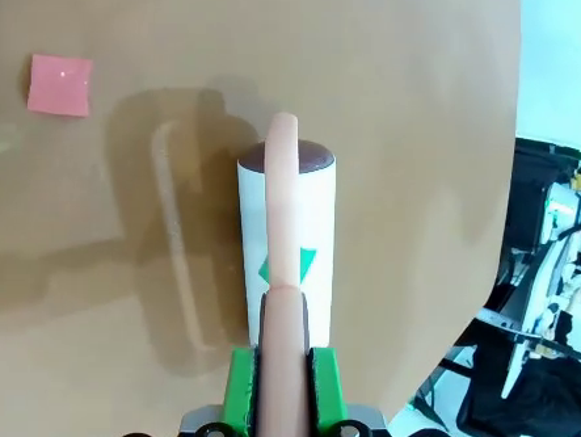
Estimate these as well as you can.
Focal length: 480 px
Prompt: Find a pink scrap and give the pixel. If it isn't there, say "missing".
Response: (59, 85)

